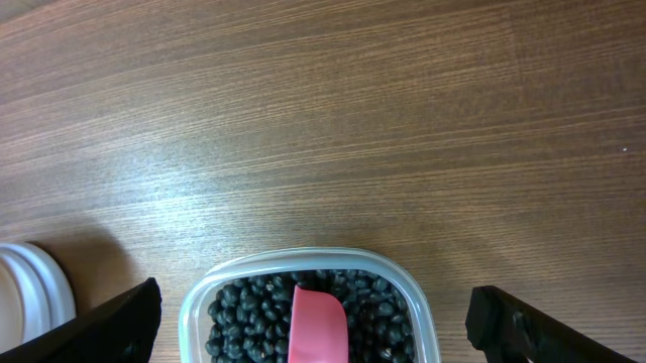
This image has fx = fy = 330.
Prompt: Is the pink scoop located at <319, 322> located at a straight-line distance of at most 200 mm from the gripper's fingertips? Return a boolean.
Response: true

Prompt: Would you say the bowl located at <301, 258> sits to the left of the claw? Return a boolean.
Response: true

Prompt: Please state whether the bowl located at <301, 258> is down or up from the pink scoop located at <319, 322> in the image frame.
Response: up

